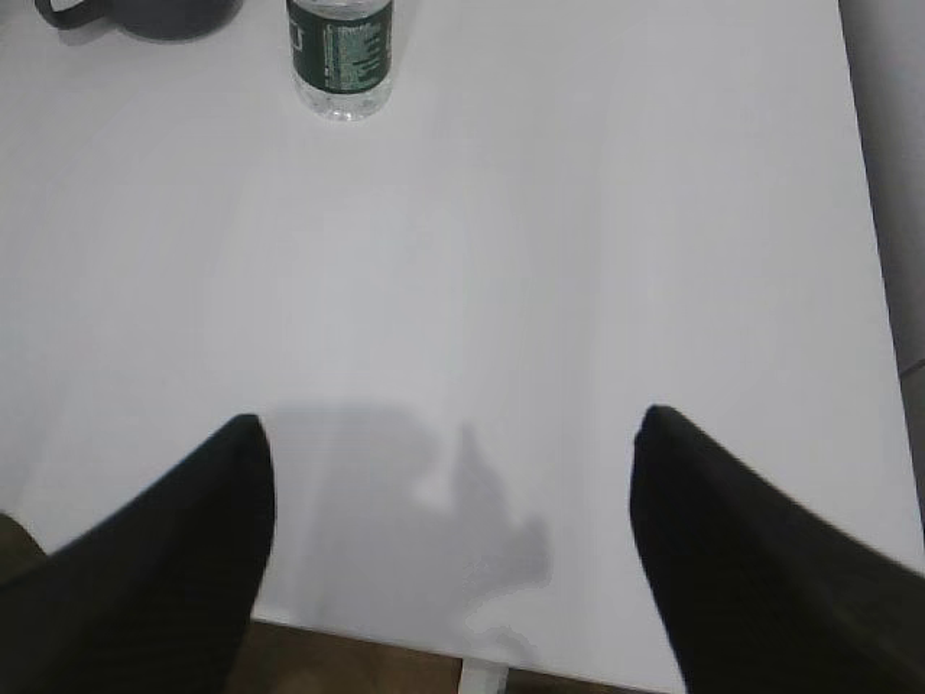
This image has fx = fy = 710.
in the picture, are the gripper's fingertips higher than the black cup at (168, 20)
no
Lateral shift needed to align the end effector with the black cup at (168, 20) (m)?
0.156 metres to the left
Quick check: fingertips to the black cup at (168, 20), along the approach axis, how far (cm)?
33.9 centimetres
